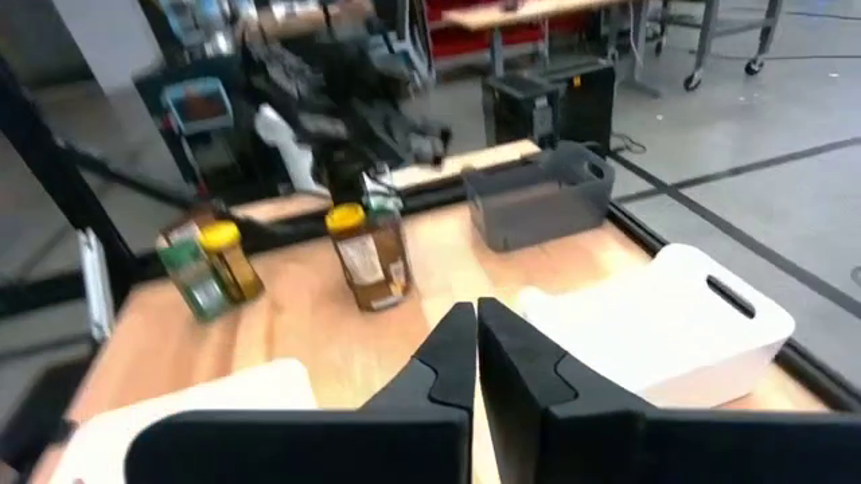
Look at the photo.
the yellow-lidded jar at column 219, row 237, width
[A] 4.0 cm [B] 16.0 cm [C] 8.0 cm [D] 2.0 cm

[A]

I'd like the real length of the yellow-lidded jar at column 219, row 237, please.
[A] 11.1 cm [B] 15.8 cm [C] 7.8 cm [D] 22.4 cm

[A]

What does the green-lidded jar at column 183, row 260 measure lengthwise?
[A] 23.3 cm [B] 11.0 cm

[B]

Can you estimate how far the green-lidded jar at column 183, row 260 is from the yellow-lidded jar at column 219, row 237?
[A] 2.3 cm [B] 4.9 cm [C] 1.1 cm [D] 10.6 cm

[B]

